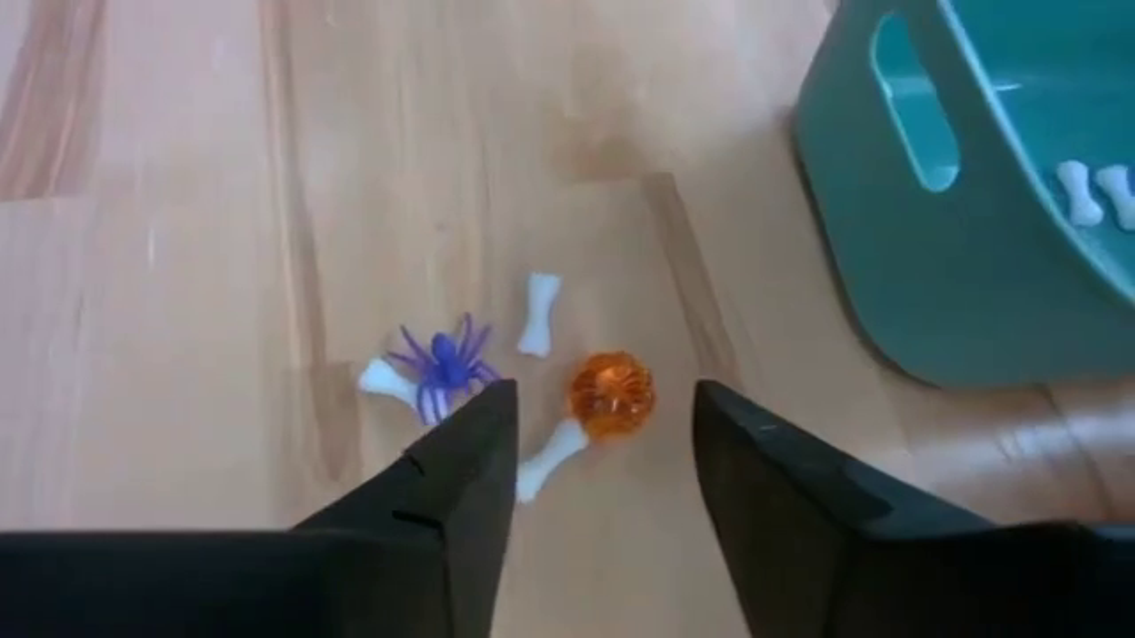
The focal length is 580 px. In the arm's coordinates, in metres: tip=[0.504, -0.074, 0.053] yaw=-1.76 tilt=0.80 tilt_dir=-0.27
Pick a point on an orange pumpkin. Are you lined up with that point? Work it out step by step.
Orange pumpkin: at (612, 394)
Spot straight below the gripper: (585, 463)
Gap right in the image: about 0.006 m
Gap up in the image: about 0.016 m
Image right, in the arm's axes = (cos(yaw), sin(yaw)) = (cos(-1.76), sin(-1.76)) = (-0.188, -0.982)
Image up, in the arm's axes = (-sin(yaw), cos(yaw)) = (0.982, -0.188)
Move = gap right * image right + gap up * image up = 0.006 * (-0.188, -0.982) + 0.016 * (0.982, -0.188) = (0.015, -0.009) m
Goal = tip + move = (0.504, -0.074) + (0.015, -0.009) = (0.519, -0.083) m
Distance to move = sqrt(0.015^2 + (-0.009)^2) = 0.017 m
Lined up (within 0.02 m)? 0.017 < 0.02, so yes
